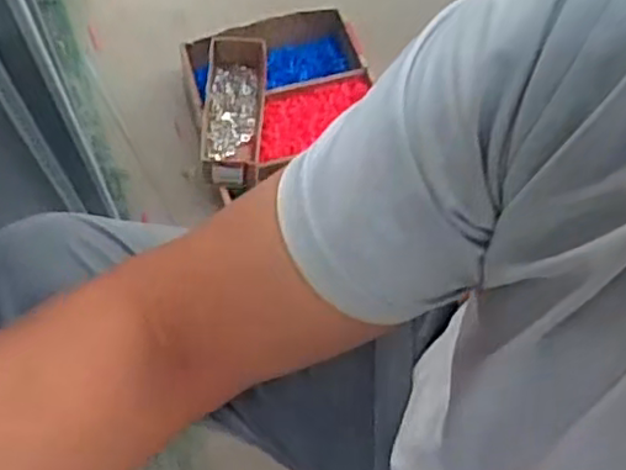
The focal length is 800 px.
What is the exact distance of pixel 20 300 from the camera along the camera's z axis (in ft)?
1.977

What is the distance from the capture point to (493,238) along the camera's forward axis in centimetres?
29.7

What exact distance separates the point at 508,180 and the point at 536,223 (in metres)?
0.018

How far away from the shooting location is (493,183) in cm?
28.9

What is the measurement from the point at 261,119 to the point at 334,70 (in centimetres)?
17.7

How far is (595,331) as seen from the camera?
27.4 cm

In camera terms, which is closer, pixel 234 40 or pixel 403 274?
pixel 403 274

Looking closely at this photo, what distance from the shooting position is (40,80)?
792mm

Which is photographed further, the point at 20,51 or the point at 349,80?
the point at 349,80

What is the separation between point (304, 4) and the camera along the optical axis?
1.918 metres

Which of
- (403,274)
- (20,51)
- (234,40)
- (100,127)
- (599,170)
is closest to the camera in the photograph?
(599,170)

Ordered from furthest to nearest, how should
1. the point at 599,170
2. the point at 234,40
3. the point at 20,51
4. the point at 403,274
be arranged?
the point at 234,40, the point at 20,51, the point at 403,274, the point at 599,170

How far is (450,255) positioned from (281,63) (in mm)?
1158

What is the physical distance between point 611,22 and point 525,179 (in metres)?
0.055

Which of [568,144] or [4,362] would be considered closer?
[568,144]

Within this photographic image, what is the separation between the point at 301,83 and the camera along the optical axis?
136.2cm

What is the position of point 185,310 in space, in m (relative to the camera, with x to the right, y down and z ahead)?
(-0.059, 0.035, 0.363)

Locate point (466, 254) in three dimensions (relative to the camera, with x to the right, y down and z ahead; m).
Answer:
(0.061, 0.008, 0.326)

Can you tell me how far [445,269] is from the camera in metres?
0.329

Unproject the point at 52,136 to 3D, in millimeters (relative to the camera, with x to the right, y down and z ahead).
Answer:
(-290, -110, 872)

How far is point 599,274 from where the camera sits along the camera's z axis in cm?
26.2

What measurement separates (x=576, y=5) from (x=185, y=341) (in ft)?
0.699

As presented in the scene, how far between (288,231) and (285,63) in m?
1.162
